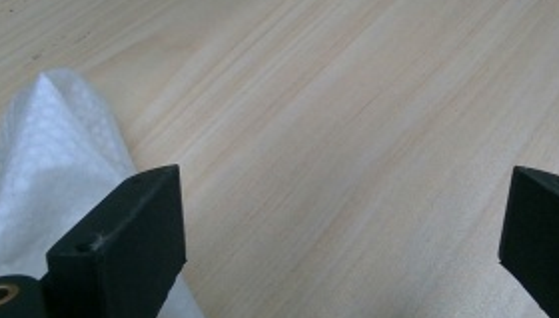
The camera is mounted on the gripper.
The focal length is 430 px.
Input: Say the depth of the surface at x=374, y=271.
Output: Its depth is about 14.1 cm.
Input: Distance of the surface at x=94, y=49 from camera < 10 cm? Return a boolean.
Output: False
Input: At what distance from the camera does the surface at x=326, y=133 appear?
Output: It's 16.7 cm away.
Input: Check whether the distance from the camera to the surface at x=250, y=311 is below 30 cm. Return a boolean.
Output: True
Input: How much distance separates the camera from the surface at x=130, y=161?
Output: That's 14.9 cm.
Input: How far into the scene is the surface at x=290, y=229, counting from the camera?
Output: 14.9 cm.
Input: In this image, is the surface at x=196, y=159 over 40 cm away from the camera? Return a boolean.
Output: False
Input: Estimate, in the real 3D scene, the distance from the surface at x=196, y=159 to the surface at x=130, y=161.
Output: roughly 2.4 cm
